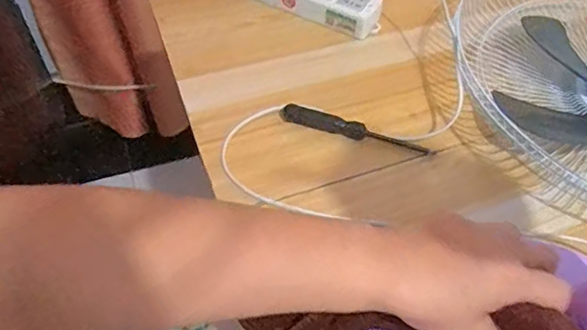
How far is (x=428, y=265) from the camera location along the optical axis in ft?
1.00

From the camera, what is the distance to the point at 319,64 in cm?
58.8

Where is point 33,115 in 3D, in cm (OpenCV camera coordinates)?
(-53.7, -10.2, 110.2)

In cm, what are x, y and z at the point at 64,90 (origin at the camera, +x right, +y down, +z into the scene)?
(-47.8, -15.5, 110.8)

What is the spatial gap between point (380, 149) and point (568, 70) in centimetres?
26.0

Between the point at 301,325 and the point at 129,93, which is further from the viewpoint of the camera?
the point at 129,93

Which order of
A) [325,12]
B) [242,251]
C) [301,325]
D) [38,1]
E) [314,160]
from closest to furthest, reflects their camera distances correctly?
[242,251] < [301,325] < [314,160] < [325,12] < [38,1]

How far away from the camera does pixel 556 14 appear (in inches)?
25.26

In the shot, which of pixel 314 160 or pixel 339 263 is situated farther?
pixel 314 160

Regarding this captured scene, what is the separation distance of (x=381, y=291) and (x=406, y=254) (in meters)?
0.03

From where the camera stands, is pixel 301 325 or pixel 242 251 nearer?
pixel 242 251

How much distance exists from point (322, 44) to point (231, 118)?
157mm

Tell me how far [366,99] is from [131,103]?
0.70 m

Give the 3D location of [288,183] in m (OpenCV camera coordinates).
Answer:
(-0.004, 0.018, 0.486)

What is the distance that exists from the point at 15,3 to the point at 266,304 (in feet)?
2.81

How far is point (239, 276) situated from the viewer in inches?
10.62

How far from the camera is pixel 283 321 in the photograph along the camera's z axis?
0.39 metres

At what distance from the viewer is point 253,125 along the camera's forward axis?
0.53 meters

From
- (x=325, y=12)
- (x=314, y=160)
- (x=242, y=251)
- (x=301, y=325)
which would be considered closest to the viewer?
(x=242, y=251)

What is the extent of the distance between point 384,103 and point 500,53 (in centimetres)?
15.6

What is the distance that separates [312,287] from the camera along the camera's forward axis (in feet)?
0.94

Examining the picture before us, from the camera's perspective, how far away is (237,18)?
0.63m

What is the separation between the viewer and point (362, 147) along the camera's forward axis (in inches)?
20.36
